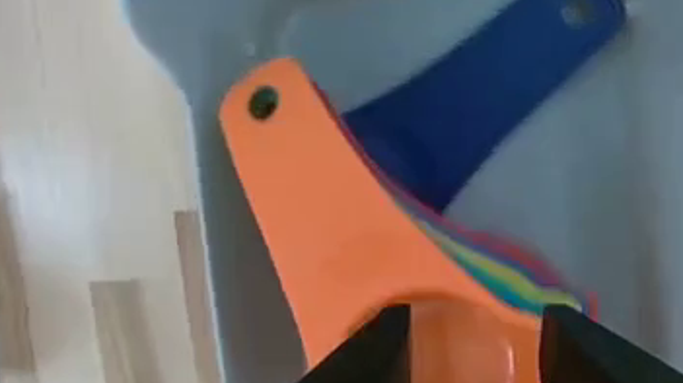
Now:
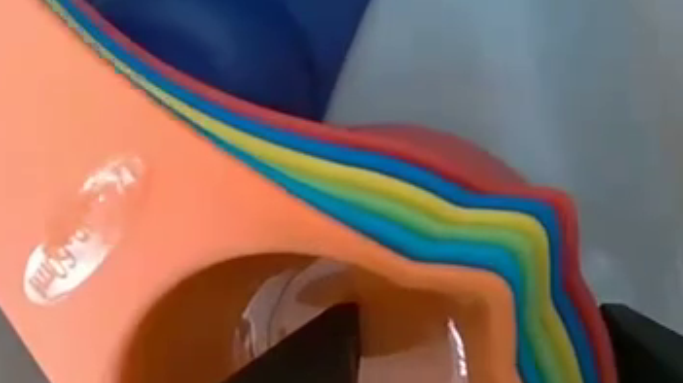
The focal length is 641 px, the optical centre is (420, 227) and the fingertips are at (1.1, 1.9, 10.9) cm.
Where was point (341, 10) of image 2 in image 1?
[472, 160]
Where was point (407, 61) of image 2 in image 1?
[501, 197]
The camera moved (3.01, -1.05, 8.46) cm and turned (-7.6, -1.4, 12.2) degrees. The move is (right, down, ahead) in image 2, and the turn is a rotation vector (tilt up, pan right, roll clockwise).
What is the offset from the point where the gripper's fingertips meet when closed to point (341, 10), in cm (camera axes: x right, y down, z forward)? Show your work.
Same point in image 1: (472, 160)
Lens distortion: small
Without the rotation = (472, 160) rotated by (7.6, 1.4, -12.2) degrees = (464, 61)
Shift in x = 464 - 341 = 123 px
Pixels from centre = 464 - 420 = 44 px
Depth = (focal length · move right - pixels from centre · move ahead) / shift = (641 · 3.01 - 44 · 8.46) / 123 = (1929.41 - 372.24) / 123 = 1557.17 / 123 = 12.7 cm
Right of the camera = (x - centre x) · depth / focal length = (341 - 420) · 12.7 / 641 = -1.6 cm
Down from the camera = (y - centre y) · depth / focal length = (10 - 227) · 12.7 / 641 = -4.3 cm
Offset = (right, down, depth) - fingertips = (-1.6, -4.3, 12.7) - (1.1, 1.9, 10.9) = (-2.7, -6.2, 1.8) cm
Is that point where the fingertips would close? no
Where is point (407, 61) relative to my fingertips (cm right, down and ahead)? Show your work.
Same point in image 1: (501, 197)
Lens distortion: small
Without the rotation = (501, 197) rotated by (7.6, 1.4, -12.2) degrees = (501, 93)
Shift in x = 501 - 407 = 94 px
Pixels from centre = 501 - 420 = 81 px
Depth = (focal length · move right - pixels from centre · move ahead) / shift = (641 · 3.01 - 81 · 8.46) / 94 = (1929.41 - 685.26) / 94 = 1244.15 / 94 = 13.2 cm
Right of the camera = (x - centre x) · depth / focal length = (407 - 420) · 13.2 / 641 = -0.3 cm
Down from the camera = (y - centre y) · depth / focal length = (61 - 227) · 13.2 / 641 = -3.4 cm
Offset = (right, down, depth) - fingertips = (-0.3, -3.4, 13.2) - (1.1, 1.9, 10.9) = (-1.4, -5.3, 2.3) cm
Is that point where the fingertips would close? no
